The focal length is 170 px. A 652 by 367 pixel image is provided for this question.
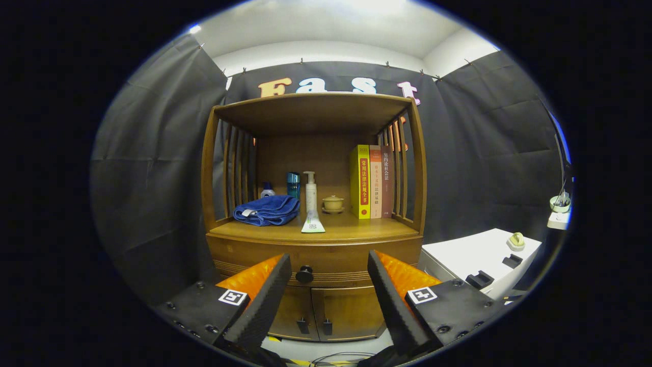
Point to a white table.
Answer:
(473, 255)

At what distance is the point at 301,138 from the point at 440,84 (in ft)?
5.042

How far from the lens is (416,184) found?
0.356 m

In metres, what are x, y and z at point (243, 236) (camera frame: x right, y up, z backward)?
(-0.196, -0.120, -0.327)

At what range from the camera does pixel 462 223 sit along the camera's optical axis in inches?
39.46

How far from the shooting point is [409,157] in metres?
0.927

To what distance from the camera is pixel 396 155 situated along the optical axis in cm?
48.8

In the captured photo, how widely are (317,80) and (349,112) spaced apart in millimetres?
896

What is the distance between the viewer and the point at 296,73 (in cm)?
98.8

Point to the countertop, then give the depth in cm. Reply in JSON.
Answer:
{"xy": [351, 229], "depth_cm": 40.4}

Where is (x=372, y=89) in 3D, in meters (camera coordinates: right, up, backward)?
(0.319, 0.888, -1.034)

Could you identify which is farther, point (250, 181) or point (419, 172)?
point (250, 181)

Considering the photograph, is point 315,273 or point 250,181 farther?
point 250,181

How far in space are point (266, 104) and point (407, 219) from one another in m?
0.515

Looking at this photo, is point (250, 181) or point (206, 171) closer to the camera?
point (206, 171)

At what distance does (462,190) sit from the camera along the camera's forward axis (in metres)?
0.997

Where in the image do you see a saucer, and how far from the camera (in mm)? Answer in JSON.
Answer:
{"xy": [333, 211], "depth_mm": 613}

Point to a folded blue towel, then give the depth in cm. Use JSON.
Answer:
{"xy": [267, 210], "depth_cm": 44.6}

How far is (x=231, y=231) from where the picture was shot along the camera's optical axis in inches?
13.67

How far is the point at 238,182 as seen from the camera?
51.5 centimetres

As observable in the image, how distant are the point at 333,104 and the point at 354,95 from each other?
0.071 m
